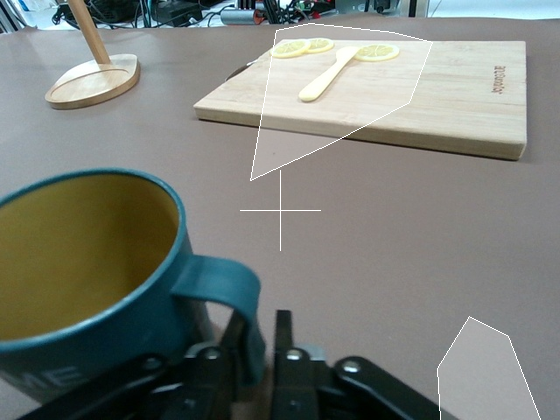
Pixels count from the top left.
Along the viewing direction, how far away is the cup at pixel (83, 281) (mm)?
156
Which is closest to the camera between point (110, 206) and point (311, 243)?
point (110, 206)
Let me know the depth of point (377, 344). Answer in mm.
174
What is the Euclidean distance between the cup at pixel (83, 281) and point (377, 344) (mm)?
147
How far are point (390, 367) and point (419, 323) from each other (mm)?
30
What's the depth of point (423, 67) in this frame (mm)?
386
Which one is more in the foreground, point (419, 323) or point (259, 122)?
point (419, 323)
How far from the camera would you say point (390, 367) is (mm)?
165
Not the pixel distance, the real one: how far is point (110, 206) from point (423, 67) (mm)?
374
